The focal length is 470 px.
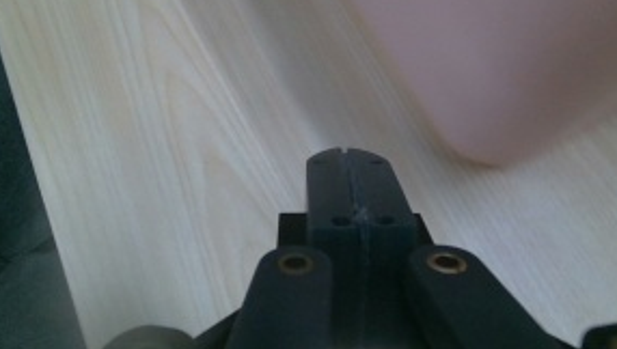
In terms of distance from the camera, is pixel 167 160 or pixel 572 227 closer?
pixel 572 227

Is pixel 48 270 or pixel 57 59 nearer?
pixel 57 59

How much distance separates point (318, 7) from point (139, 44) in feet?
0.267

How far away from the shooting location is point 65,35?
21.4 centimetres

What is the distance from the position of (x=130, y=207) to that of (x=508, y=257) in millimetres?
143

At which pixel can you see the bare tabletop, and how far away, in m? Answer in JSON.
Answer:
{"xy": [203, 117], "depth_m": 0.193}

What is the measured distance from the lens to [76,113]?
0.203m

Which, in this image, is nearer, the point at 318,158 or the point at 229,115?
the point at 318,158

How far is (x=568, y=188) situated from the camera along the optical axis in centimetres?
16.5

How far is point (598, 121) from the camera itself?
0.168m

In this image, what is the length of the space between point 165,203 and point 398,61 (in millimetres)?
108

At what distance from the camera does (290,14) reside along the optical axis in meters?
0.198

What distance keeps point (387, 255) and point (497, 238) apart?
0.320 feet

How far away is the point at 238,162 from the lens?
0.609ft

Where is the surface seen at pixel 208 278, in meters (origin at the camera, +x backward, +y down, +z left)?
(-0.176, 0.039, 0.037)

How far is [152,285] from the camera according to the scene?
17.9cm

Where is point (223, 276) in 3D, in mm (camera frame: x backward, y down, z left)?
(-175, 38, 32)

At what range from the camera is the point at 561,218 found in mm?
163
